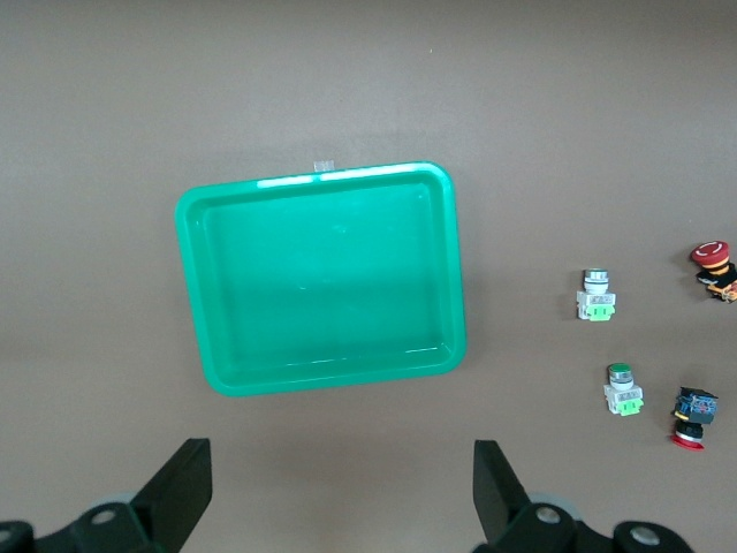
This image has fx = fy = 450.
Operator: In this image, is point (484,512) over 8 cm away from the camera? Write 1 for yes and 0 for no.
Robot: 1
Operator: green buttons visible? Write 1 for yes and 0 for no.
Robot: 1
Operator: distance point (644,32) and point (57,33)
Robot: In the real scene, point (644,32) and point (57,33) are separated by 69 cm, point to point.
